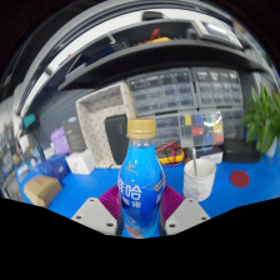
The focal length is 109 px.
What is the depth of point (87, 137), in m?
0.476
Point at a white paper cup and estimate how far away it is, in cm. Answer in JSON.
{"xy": [199, 179], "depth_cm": 19.2}
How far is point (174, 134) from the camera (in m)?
0.470
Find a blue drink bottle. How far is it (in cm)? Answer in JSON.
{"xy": [140, 187], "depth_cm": 9.3}
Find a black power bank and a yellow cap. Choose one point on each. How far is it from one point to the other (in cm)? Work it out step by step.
Black power bank: at (110, 125), depth ≈ 41.8 cm
Yellow cap: at (141, 128), depth ≈ 9.4 cm
Difference across the image ≈ 12.8 cm
Depth difference = 41.8 - 9.4 = 32.4 cm
Total distance = √(difference across the image² + depth difference²) = √(12.8² + 32.4²) = 34.8 cm
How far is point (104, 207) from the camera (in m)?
0.078
